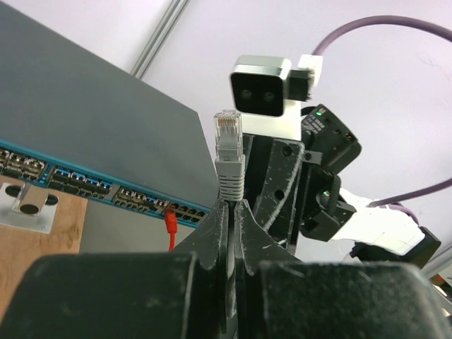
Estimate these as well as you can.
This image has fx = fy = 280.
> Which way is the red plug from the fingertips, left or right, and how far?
77 mm to the left
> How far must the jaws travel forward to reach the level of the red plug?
100 mm
